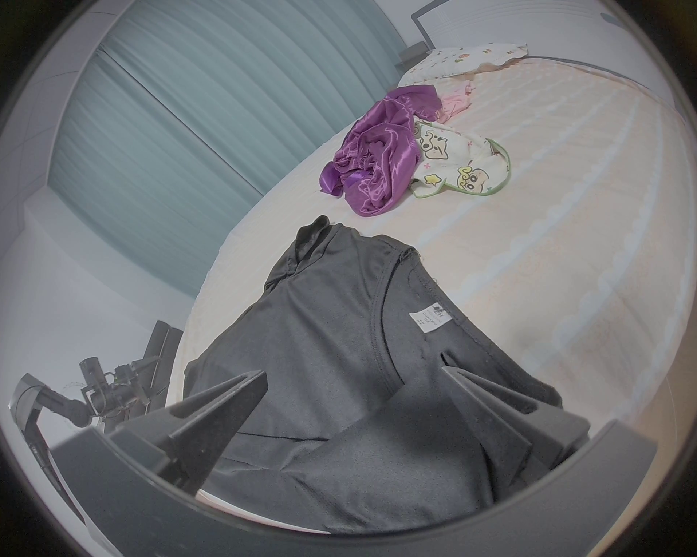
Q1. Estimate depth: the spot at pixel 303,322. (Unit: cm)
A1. approximately 23 cm

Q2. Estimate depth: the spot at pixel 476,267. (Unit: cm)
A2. approximately 15 cm

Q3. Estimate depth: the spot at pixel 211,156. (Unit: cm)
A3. approximately 111 cm

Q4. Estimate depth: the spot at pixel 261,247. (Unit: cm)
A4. approximately 52 cm

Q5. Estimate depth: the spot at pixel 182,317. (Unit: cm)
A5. approximately 175 cm

